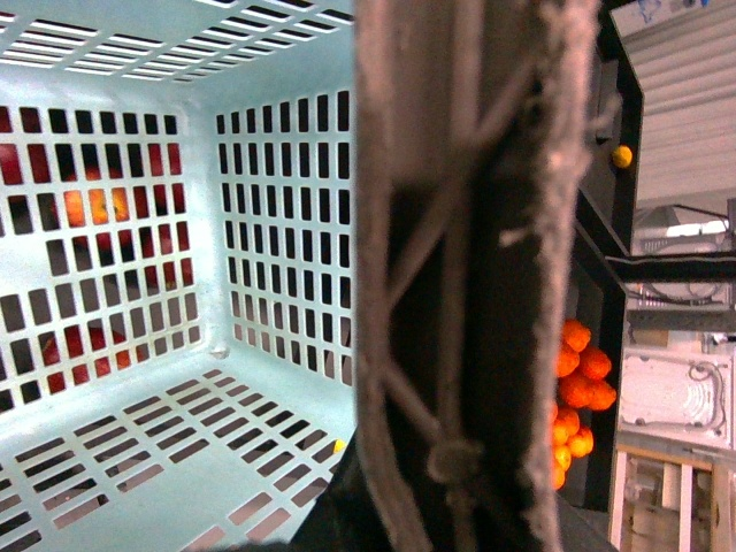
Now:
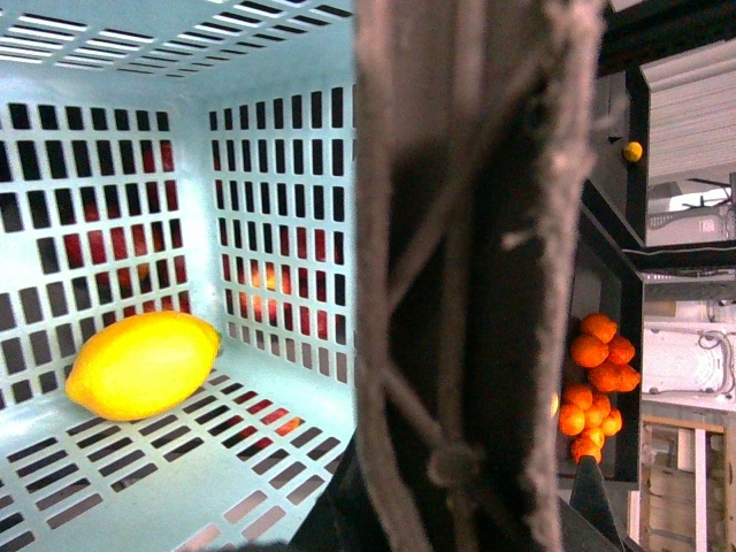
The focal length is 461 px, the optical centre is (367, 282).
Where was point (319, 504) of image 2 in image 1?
on the gripper
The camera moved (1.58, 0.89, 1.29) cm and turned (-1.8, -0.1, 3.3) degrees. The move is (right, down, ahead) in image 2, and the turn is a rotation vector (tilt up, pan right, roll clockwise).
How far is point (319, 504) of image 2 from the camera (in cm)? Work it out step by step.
In image 1: it moves with the camera, so can't triangulate
Estimated depth ~ 5.9 cm
